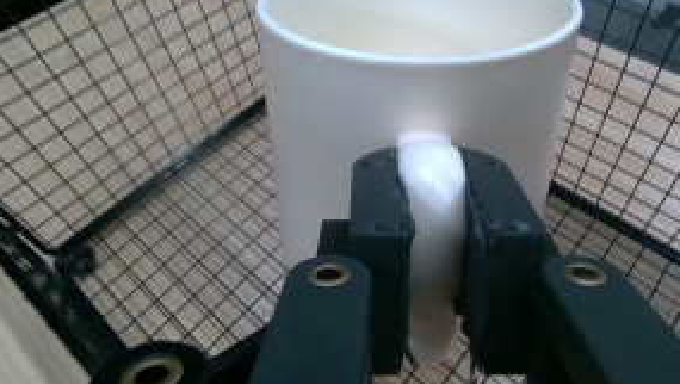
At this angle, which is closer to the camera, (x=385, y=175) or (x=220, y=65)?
(x=385, y=175)

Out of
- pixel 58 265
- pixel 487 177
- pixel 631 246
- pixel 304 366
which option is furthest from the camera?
pixel 58 265

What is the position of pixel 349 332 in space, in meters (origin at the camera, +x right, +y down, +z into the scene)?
(0.001, 0.016, 0.059)

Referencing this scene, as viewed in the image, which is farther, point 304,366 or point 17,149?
point 17,149

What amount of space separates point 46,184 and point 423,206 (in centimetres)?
30.0

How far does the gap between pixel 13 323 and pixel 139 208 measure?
0.257ft

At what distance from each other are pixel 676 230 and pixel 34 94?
0.413 m

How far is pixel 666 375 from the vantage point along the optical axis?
0.167ft

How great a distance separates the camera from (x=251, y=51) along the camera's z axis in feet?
1.249

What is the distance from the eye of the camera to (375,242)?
0.072m

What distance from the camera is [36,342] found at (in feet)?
0.857

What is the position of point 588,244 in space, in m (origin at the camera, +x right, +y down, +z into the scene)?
(0.125, 0.026, 0.253)

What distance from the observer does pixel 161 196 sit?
304 mm

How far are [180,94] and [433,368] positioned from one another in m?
0.244

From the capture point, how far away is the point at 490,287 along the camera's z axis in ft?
0.237

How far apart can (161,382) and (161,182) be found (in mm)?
265

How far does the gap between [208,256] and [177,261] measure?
1.6cm

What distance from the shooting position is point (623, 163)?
278 mm

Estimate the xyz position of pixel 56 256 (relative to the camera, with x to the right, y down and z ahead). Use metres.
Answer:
(-0.146, 0.033, 0.282)

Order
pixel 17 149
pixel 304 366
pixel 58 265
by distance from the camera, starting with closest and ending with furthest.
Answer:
pixel 304 366
pixel 58 265
pixel 17 149

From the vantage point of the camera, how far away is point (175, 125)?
0.338 meters

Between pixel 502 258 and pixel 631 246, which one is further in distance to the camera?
pixel 631 246

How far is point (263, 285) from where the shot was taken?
26.3 centimetres
